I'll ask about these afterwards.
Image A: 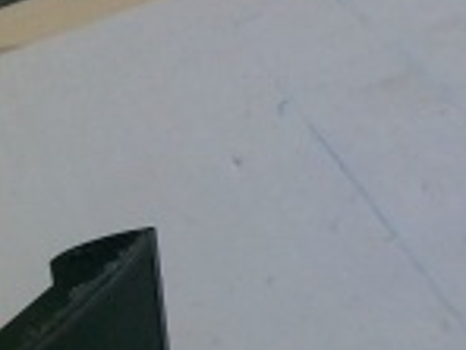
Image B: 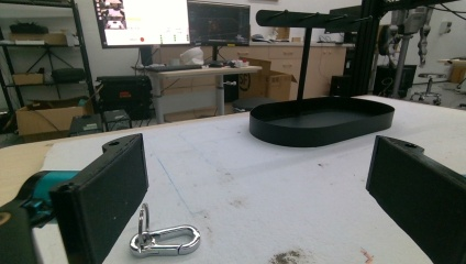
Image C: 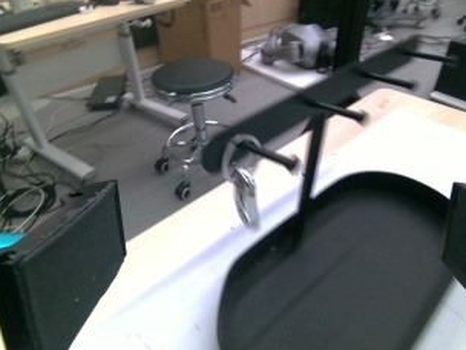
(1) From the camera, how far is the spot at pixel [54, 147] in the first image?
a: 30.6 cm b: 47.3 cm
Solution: a: 30.6 cm
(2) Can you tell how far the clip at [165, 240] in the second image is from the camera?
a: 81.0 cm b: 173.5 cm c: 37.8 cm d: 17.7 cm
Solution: d: 17.7 cm
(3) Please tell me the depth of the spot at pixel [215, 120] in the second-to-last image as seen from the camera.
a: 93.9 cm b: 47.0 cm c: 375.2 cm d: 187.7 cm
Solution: b: 47.0 cm
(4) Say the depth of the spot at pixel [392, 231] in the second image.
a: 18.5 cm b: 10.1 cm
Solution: a: 18.5 cm
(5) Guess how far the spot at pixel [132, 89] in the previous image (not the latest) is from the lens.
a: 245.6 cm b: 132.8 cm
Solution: a: 245.6 cm
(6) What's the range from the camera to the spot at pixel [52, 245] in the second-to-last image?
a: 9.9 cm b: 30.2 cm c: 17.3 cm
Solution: c: 17.3 cm
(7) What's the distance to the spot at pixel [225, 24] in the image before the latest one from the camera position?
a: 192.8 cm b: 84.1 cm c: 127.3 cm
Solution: a: 192.8 cm
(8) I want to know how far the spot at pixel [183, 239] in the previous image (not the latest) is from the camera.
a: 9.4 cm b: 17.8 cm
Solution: b: 17.8 cm
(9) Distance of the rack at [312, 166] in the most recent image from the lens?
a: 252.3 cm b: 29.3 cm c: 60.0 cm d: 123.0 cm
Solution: b: 29.3 cm
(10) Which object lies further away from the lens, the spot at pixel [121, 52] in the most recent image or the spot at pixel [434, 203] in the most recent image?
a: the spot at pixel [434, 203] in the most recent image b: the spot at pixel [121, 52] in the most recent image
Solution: b: the spot at pixel [121, 52] in the most recent image
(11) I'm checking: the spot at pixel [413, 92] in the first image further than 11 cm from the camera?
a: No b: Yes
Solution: b: Yes
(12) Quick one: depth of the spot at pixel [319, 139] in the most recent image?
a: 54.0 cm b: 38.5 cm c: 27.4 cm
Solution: c: 27.4 cm
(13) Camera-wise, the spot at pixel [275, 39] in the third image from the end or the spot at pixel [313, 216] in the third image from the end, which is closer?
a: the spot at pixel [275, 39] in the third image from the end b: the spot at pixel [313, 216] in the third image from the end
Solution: b: the spot at pixel [313, 216] in the third image from the end
